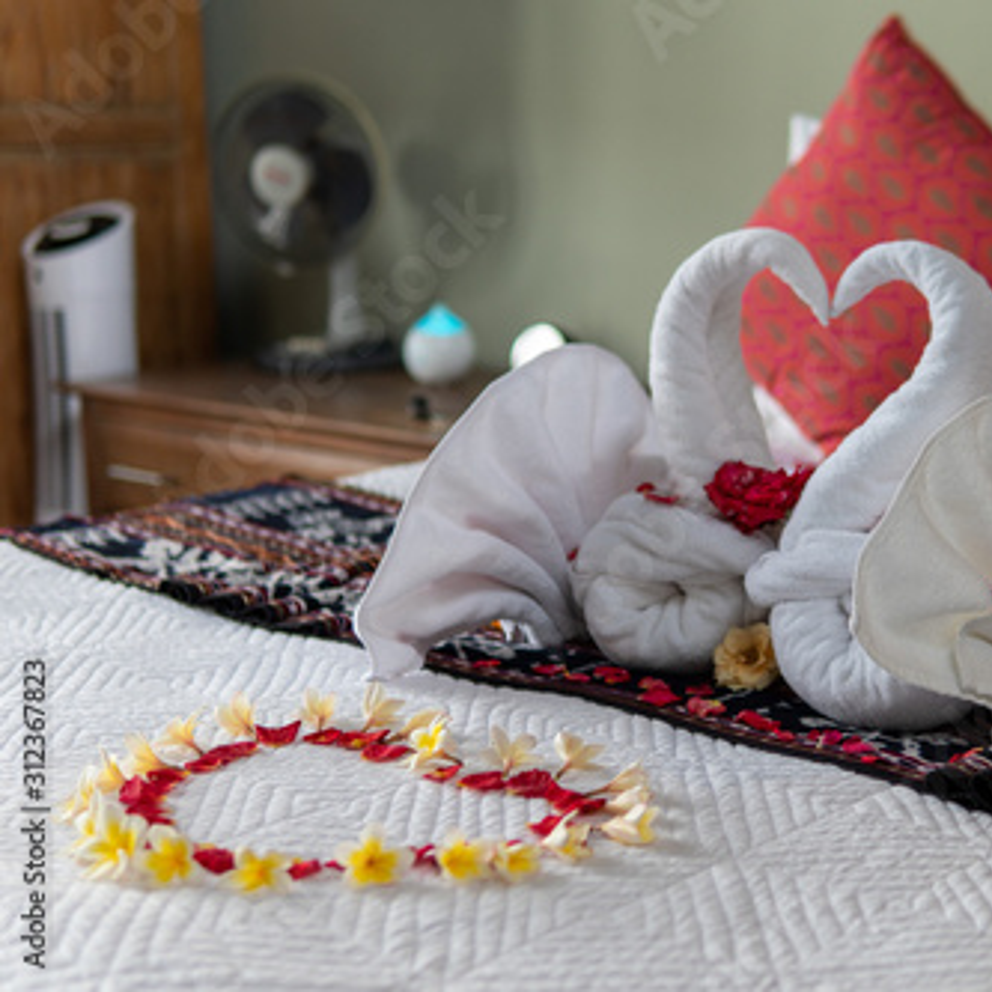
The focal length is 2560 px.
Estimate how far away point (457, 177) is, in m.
4.090
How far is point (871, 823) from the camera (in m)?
2.180
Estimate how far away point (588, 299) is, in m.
3.990
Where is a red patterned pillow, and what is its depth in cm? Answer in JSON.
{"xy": [921, 198], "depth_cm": 318.4}
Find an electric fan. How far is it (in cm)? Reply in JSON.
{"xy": [305, 210], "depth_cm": 394.1}
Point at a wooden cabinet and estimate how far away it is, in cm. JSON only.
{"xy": [251, 430], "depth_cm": 378.6}
